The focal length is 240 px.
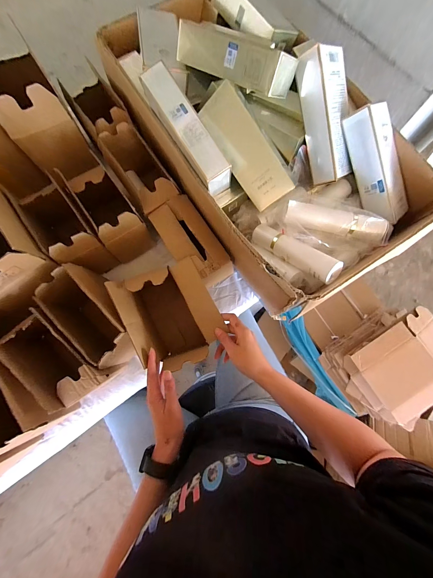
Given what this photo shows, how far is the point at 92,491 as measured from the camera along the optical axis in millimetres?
1036

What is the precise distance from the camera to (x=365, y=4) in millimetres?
527

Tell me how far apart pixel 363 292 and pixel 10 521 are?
163.4 centimetres

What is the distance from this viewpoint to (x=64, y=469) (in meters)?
1.029

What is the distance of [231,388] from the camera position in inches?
24.19

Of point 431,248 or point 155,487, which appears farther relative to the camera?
point 431,248

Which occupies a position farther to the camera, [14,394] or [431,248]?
[431,248]

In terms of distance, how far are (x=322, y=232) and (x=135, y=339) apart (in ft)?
1.246

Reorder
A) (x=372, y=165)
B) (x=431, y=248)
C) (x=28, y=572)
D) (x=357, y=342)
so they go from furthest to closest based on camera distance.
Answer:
(x=431, y=248) → (x=28, y=572) → (x=357, y=342) → (x=372, y=165)

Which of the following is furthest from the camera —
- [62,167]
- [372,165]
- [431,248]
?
[431,248]

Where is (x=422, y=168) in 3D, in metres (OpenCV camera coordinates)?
(0.367, -0.215, 0.430)

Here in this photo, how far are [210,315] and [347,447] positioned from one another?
0.946 ft

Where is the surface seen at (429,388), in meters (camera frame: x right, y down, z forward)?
(0.542, 0.254, 0.616)

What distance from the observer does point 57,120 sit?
0.509m

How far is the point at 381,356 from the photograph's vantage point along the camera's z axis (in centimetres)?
62.5

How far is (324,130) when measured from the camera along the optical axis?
16.39 inches

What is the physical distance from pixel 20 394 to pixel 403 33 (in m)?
1.000

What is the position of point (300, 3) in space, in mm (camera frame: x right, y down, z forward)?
(215, -735, 623)

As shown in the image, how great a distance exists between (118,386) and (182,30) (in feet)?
2.239

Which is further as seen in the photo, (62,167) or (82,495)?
(82,495)

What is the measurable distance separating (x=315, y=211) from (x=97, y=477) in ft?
4.356

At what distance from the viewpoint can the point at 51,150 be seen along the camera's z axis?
20.97 inches

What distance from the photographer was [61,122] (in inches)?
20.35
